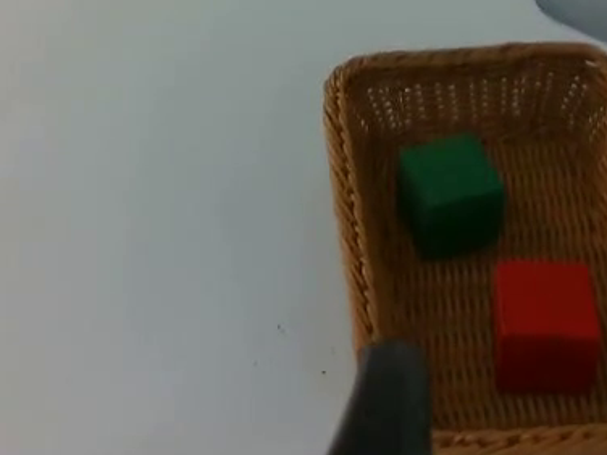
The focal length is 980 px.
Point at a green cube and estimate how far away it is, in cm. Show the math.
Position in the image: (449, 184)
Edge pixels: (435, 140), (466, 252)
Size in pixels = sqrt((466 - 435)^2 + (252 - 140)^2) = 116 px
True size: about 6.9 cm
Distance = focal length * true size / size in pixels = 980 * 6.9 / 116 = 58.3 cm
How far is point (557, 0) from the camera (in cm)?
80.1
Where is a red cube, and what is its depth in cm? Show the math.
Position in the image: (546, 315)
Edge pixels: (547, 262), (547, 392)
Size in pixels = 392 - 262 = 130 px
True size: about 6.7 cm
Distance = focal length * true size / size in pixels = 980 * 6.7 / 130 = 50.5 cm
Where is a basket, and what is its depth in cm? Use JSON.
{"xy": [560, 120], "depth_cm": 65.9}
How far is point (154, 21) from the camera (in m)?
0.787
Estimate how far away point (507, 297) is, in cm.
50.1
